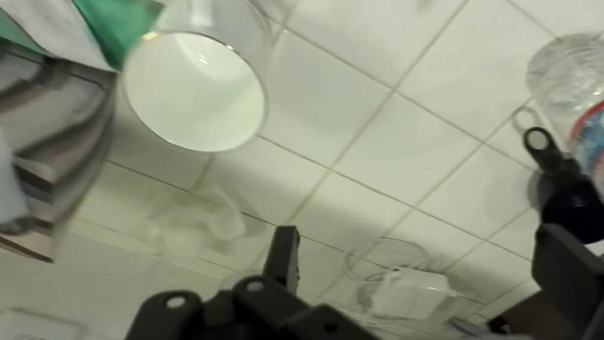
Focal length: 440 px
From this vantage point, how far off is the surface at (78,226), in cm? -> 54 centimeters.
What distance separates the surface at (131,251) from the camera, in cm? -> 56 centimeters.
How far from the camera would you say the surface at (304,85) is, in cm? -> 40 centimeters.
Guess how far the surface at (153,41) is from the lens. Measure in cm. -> 27 centimeters.
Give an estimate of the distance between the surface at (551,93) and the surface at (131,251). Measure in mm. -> 492 millimeters.
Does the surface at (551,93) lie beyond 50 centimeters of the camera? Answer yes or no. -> No.
